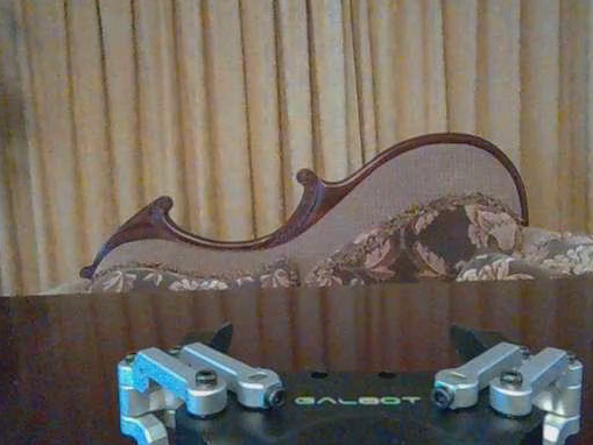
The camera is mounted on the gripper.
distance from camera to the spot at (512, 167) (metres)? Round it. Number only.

1.63

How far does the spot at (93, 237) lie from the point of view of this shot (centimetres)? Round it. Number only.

240

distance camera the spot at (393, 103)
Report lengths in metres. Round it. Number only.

2.20

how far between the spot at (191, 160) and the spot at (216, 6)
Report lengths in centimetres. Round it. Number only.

74

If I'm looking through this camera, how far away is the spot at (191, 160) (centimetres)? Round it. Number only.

228

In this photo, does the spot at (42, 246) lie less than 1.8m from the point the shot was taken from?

No

